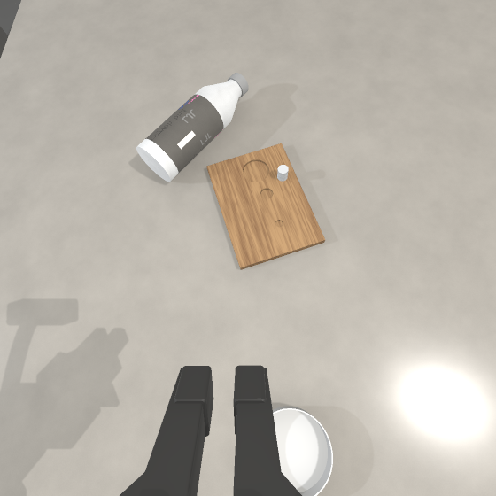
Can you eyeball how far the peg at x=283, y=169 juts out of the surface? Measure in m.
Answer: 0.018
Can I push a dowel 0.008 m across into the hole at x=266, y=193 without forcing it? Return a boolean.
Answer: True
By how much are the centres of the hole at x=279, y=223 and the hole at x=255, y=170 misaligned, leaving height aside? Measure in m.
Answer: 0.084
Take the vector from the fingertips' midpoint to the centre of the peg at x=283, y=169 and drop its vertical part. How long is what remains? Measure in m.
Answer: 0.241
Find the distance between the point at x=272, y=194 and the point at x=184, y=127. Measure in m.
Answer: 0.140
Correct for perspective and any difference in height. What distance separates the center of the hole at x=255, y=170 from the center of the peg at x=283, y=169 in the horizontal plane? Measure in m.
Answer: 0.037
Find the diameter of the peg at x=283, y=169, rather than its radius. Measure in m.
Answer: 0.014
